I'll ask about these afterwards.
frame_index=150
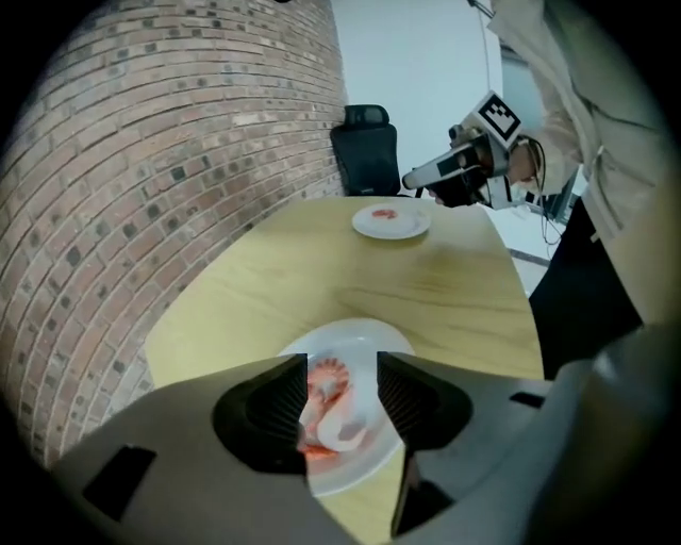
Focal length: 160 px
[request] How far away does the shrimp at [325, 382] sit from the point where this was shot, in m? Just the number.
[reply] 0.125
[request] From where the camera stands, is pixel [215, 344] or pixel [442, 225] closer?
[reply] pixel [215, 344]
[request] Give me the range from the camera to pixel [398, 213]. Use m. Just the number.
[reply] 0.318
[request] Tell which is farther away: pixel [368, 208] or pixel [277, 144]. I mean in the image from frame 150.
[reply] pixel [277, 144]
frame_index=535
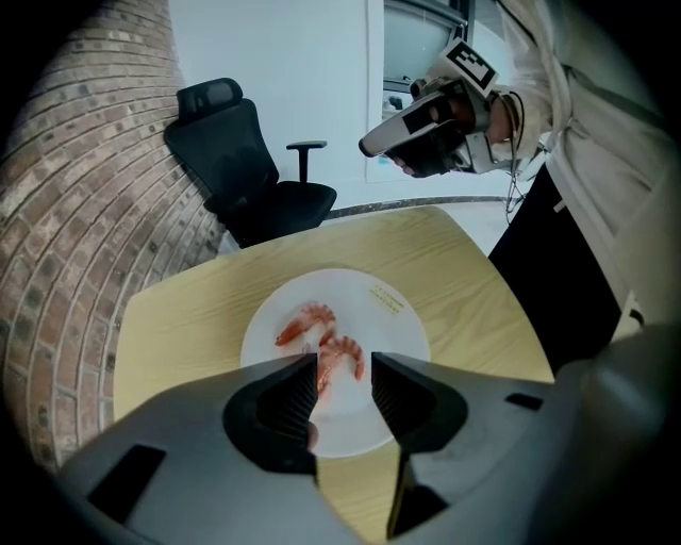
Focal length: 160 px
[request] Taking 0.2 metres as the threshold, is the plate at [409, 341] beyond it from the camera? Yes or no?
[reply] No
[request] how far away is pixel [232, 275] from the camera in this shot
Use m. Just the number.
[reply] 0.177
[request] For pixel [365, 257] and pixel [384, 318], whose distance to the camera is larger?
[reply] pixel [365, 257]
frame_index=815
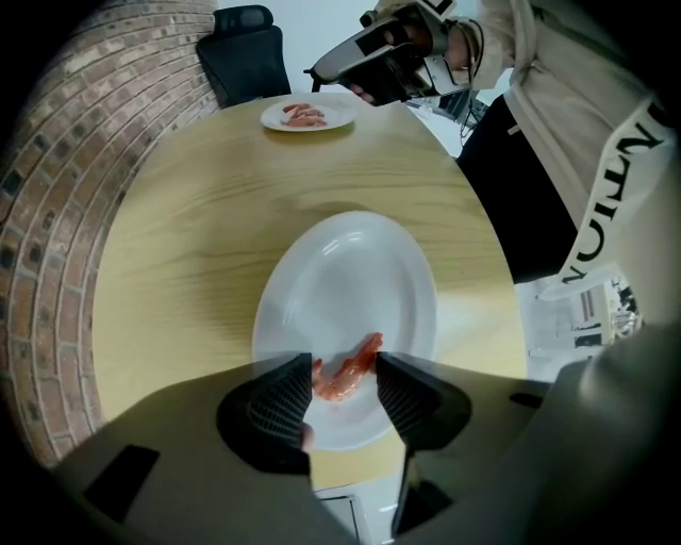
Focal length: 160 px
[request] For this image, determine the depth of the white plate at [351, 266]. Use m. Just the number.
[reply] 0.123
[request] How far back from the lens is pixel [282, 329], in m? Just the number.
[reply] 0.105
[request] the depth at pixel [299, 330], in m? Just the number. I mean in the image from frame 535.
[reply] 0.131
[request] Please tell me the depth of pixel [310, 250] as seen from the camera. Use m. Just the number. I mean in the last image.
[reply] 0.117
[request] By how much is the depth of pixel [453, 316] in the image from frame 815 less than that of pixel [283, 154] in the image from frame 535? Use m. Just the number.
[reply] 0.760
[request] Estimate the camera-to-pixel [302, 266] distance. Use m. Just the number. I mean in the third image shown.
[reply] 0.115
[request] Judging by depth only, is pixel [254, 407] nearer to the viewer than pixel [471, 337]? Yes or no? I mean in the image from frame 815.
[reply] Yes
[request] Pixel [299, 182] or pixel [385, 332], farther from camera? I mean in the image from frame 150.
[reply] pixel [299, 182]
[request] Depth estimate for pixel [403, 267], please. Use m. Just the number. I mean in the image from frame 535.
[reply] 0.169
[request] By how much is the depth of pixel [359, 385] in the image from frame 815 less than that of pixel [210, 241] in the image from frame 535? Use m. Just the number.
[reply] 0.601
